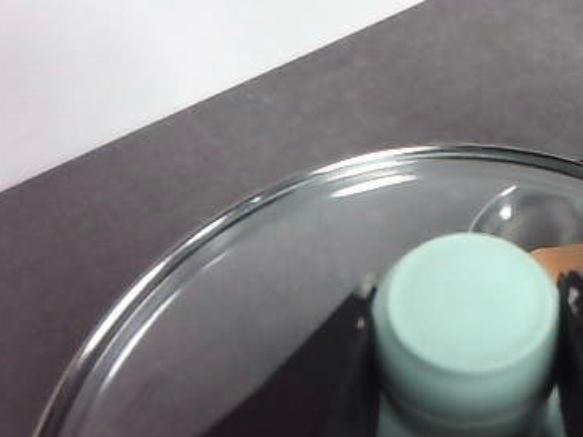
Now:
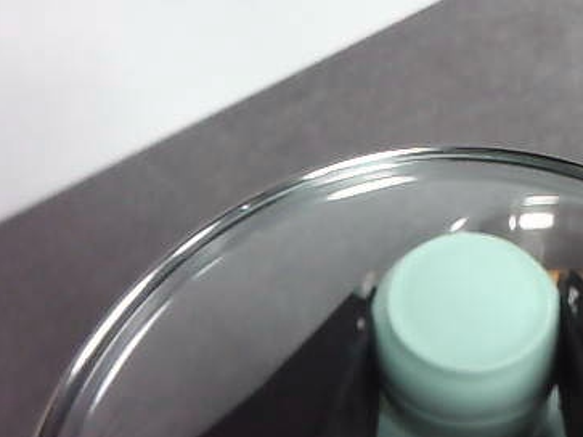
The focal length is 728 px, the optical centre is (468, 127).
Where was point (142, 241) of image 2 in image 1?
[187, 196]
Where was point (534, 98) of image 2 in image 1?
[573, 75]
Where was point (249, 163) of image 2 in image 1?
[291, 126]
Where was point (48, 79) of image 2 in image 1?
[102, 33]
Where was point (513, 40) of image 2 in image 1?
[553, 17]
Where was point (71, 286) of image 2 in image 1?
[118, 236]
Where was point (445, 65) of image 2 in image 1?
[485, 38]
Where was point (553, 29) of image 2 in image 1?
out of view
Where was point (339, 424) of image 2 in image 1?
on the gripper
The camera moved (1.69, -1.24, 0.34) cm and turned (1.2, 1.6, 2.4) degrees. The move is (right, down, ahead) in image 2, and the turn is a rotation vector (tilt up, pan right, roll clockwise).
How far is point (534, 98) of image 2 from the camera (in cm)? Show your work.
Same point in image 1: (573, 75)
Lens distortion: small
Without the rotation = (573, 75) rotated by (-1.2, -1.6, -2.4) degrees = (550, 87)
Shift in x = 550 - 534 = 16 px
Pixels from centre = 550 - 468 = 82 px
Depth = (focal length * move right - pixels from centre * move ahead) / shift = (728 * 1.69 - 82 * 0.34) / 16 = (1230.32 - 27.88) / 16 = 1202.44 / 16 = 75.2 cm
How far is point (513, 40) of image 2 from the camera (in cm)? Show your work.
Same point in image 1: (553, 17)
Lens distortion: small
Without the rotation = (553, 17) rotated by (-1.2, -1.6, -2.4) degrees = (528, 30)
Shift in x = 528 - 513 = 15 px
Pixels from centre = 528 - 468 = 60 px
Depth = (focal length * move right - pixels from centre * move ahead) / shift = (728 * 1.69 - 60 * 0.34) / 15 = (1230.32 - 20.4) / 15 = 1209.92 / 15 = 80.7 cm
